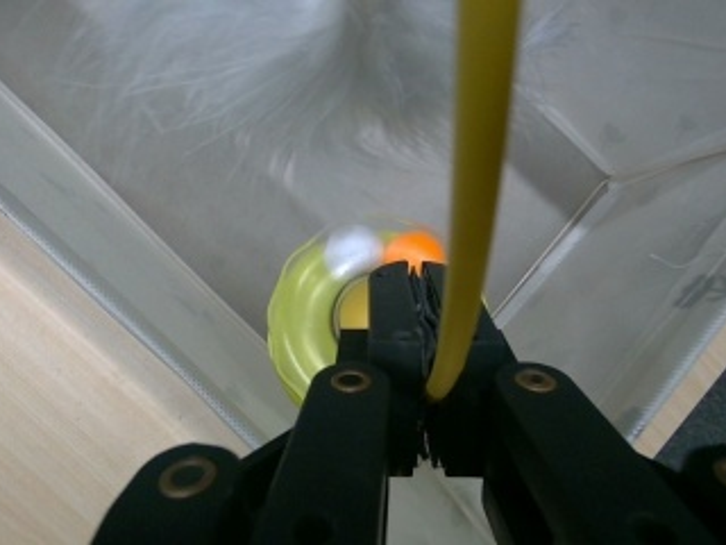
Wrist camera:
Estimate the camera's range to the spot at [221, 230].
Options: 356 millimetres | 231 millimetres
356 millimetres
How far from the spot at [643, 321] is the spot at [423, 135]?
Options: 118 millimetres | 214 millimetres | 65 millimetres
214 millimetres
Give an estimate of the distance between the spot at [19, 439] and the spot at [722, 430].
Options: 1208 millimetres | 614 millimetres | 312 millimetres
1208 millimetres
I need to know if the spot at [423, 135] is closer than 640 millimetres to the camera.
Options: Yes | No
Yes
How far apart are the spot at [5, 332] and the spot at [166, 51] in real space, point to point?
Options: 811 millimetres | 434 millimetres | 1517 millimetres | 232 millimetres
232 millimetres
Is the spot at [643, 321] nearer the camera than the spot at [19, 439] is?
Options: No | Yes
Yes
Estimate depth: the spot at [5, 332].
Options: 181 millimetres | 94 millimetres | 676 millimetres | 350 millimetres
350 millimetres
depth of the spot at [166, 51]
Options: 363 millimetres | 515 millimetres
363 millimetres
